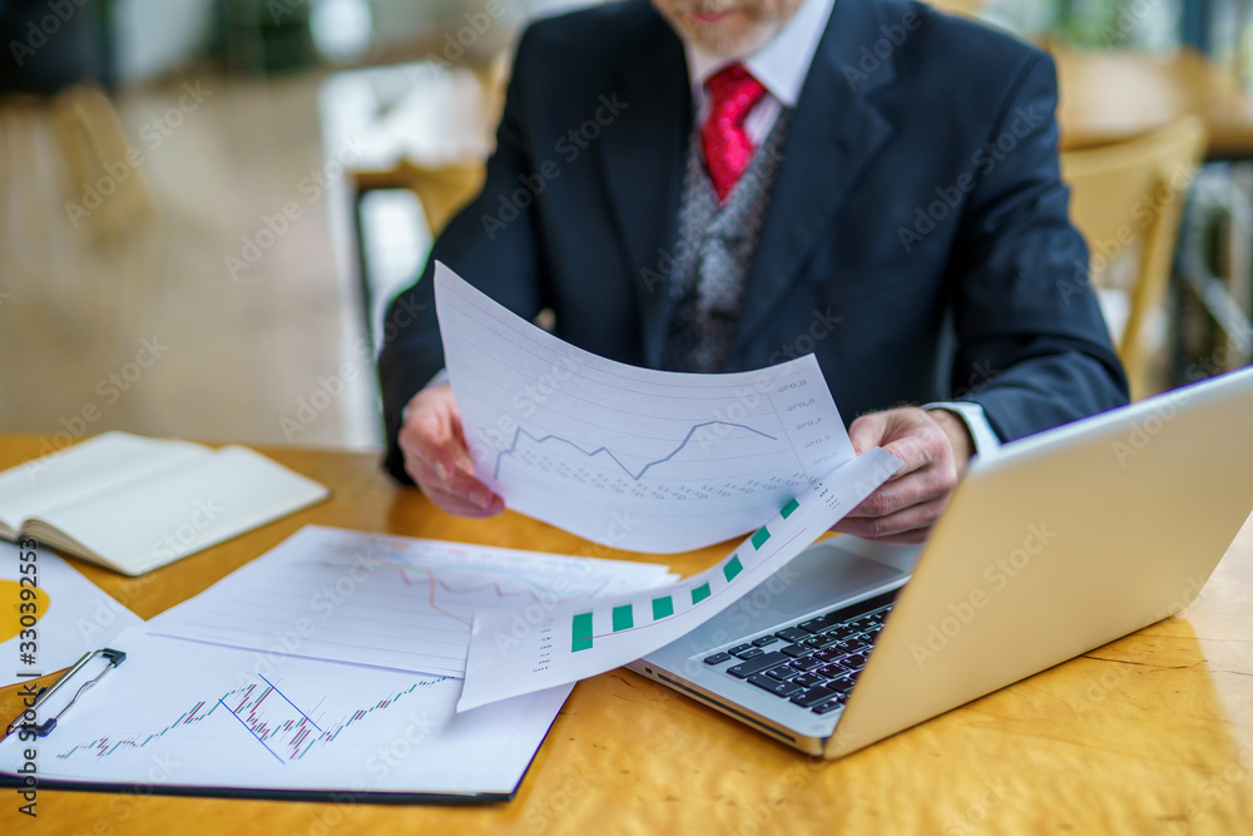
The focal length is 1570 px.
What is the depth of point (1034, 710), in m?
0.697
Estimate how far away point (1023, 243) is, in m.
1.067
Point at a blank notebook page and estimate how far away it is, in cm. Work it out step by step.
Position in the image: (186, 509)
Edges: (48, 524), (323, 486)
Size in the image = sqrt((323 - 48)**2 + (524 - 486)**2) = 278 px
Actual size ~ 17.1 cm
Distance from the camera = focal length * actual size / size in the image = 1570 * 17.1 / 278 = 96.6 cm
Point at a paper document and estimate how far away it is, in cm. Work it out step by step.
Position in the image: (386, 597)
Edges: (149, 623), (672, 578)
Size in the image = sqrt((672 - 149)**2 + (623 - 578)**2) = 525 px
Actual size ~ 27.8 cm
Distance from the camera = focal length * actual size / size in the image = 1570 * 27.8 / 525 = 83.1 cm
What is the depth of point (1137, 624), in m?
0.756
